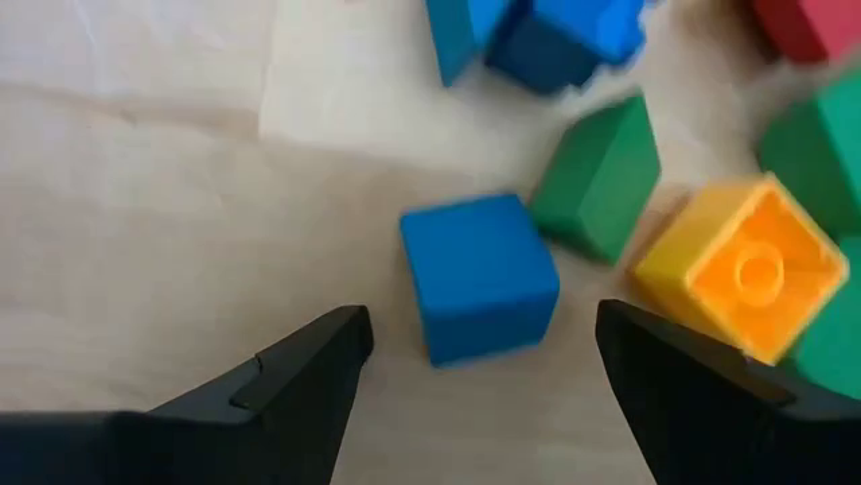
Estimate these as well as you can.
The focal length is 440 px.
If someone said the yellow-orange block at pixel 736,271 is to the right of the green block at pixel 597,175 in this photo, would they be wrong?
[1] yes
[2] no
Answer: [2]
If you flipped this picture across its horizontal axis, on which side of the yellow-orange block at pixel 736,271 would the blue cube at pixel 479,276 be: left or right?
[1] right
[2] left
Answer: [2]
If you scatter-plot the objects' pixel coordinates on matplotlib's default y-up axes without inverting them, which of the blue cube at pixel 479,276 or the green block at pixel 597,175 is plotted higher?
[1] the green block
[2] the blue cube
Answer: [2]
